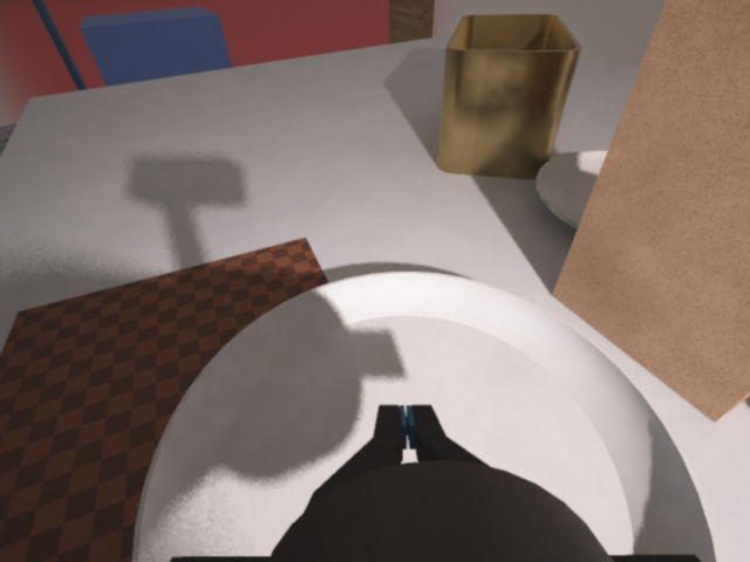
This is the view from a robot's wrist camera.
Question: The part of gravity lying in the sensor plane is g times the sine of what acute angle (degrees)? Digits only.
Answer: 48

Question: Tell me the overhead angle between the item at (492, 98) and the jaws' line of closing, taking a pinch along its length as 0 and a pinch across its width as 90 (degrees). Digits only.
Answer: 76

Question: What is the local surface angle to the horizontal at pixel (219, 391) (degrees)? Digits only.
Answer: 51

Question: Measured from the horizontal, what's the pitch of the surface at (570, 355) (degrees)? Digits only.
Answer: 52

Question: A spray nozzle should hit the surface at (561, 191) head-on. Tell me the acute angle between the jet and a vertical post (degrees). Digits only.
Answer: 18

